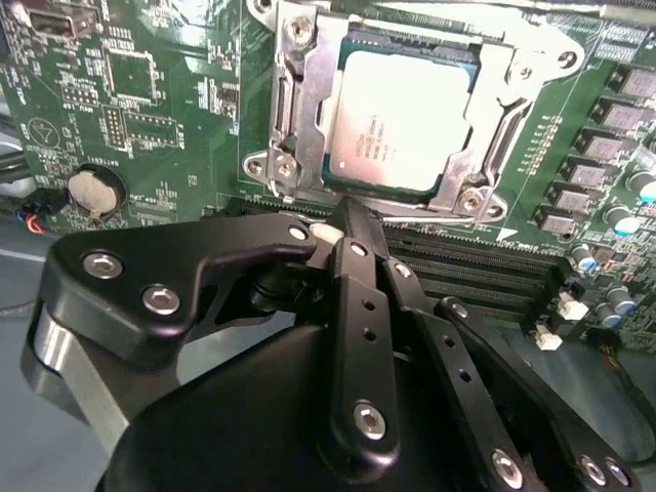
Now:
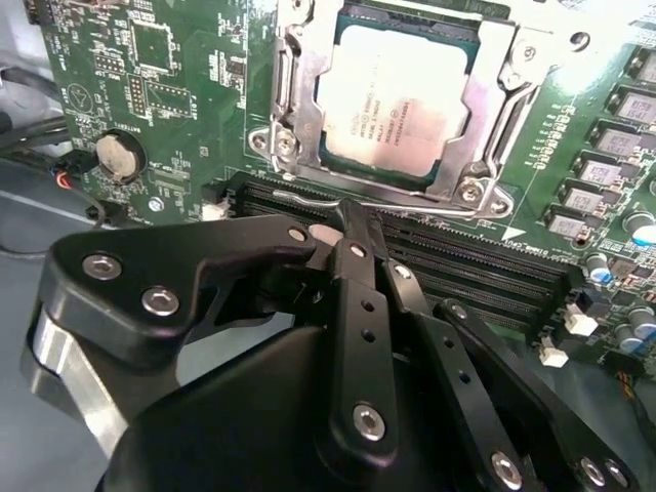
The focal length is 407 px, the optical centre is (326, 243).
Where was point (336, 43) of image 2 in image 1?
[340, 68]
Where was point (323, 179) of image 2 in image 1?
[324, 200]
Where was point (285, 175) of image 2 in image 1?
[284, 198]
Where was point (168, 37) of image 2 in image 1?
[150, 65]
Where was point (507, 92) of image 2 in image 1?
[505, 108]
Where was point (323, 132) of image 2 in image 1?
[326, 155]
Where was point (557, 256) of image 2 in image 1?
[545, 250]
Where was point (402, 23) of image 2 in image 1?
[404, 46]
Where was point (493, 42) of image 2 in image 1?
[493, 63]
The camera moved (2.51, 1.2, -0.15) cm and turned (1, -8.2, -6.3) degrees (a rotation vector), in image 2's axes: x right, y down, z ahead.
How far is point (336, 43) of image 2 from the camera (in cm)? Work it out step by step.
In image 1: (340, 68)
Lens distortion: small
Corrected for the turn = (340, 68) rotated by (-1, 8.2, 6.3) degrees = (418, 79)
Parallax in x = 418 - 336 = 82 px
Pixels from centre = 418 - 326 = 92 px
Depth = (focal length * move right - pixels from centre * move ahead) / parallax = (407 * 2.51 - 92 * (-0.15)) / 82 = (1021.57 - (-13.8)) / 82 = 1035.37 / 82 = 12.6 cm
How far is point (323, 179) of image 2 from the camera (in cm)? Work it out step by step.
In image 1: (324, 200)
Lens distortion: small
Corrected for the turn = (324, 200) rotated by (-1, 8.2, 6.3) degrees = (387, 210)
Parallax in x = 387 - 323 = 64 px
Pixels from centre = 387 - 326 = 61 px
Depth = (focal length * move right - pixels from centre * move ahead) / parallax = (407 * 2.51 - 61 * (-0.15)) / 64 = (1021.57 - (-9.15)) / 64 = 1030.72 / 64 = 16.1 cm
